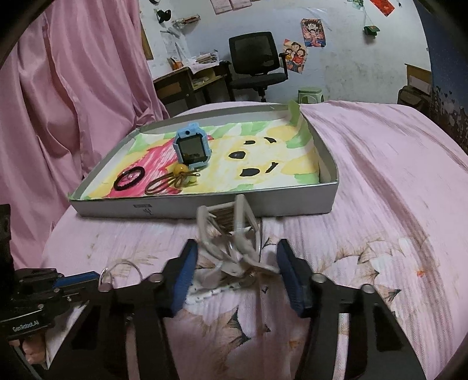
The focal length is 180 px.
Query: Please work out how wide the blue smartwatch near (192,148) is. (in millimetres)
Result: 41
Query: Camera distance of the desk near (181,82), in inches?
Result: 31.9
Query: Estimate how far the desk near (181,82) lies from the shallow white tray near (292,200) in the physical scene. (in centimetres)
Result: 98.4
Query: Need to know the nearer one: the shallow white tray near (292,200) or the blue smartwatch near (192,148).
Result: shallow white tray
